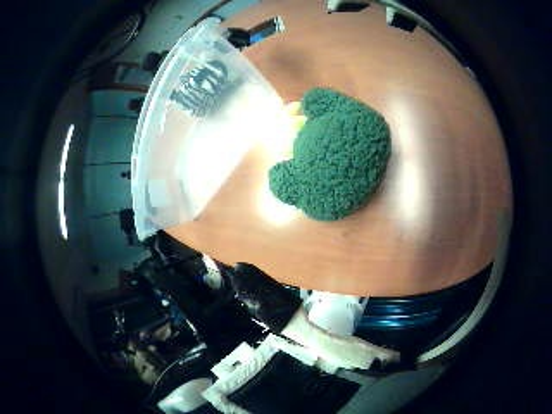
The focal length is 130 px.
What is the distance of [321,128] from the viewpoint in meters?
0.085

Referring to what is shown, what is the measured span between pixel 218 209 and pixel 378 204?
12.35 inches

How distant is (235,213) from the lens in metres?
0.269

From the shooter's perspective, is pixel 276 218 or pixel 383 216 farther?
pixel 276 218

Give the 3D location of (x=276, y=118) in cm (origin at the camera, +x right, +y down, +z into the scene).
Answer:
(0.4, -14.4, 19.6)

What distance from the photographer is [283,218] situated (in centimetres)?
21.2

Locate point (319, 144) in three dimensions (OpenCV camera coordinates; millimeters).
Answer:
(33, -43, 87)

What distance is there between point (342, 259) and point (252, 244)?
6.55 inches

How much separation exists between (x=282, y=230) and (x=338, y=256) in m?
0.099

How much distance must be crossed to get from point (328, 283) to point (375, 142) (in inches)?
8.15

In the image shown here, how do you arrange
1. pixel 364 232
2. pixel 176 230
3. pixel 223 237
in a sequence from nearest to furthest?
pixel 364 232, pixel 223 237, pixel 176 230

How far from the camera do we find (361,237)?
154 mm

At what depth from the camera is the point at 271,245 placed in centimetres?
23.0

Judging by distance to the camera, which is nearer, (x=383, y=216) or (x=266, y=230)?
(x=383, y=216)

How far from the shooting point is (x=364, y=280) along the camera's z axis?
0.153 meters

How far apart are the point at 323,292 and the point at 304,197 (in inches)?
8.37

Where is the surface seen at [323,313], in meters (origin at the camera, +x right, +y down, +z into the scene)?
(0.095, 0.214, 0.196)

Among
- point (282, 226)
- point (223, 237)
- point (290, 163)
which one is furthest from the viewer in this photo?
point (223, 237)

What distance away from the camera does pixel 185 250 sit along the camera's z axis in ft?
7.590

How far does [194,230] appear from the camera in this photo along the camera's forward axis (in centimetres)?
38.3

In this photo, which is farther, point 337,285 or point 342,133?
point 337,285

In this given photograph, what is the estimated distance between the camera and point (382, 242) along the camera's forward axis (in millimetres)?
140

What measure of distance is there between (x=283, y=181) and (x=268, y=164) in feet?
0.365
